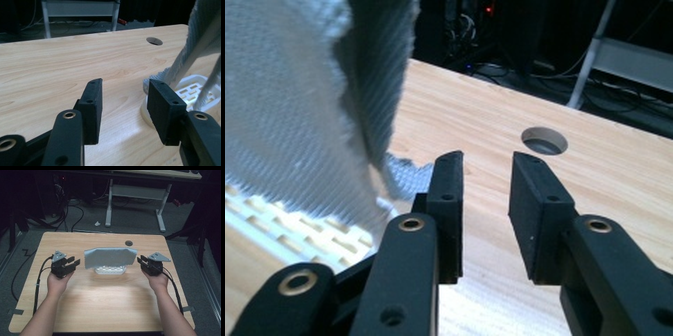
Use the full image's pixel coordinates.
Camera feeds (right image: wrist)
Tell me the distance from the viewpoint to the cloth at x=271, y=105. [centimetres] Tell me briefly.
Looks like 11.8 centimetres.
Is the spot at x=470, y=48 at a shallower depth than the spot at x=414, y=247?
No.
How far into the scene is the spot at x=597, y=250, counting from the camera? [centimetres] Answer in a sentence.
The spot at x=597, y=250 sits about 6.0 centimetres away.
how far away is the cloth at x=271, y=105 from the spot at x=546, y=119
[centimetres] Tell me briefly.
Roughly 29.9 centimetres in a straight line.
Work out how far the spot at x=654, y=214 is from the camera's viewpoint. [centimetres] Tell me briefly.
Approximately 25.0 centimetres.
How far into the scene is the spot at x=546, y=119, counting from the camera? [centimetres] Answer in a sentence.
Its depth is about 35.3 centimetres.
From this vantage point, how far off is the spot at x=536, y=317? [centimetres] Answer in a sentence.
The depth is 18.7 centimetres.
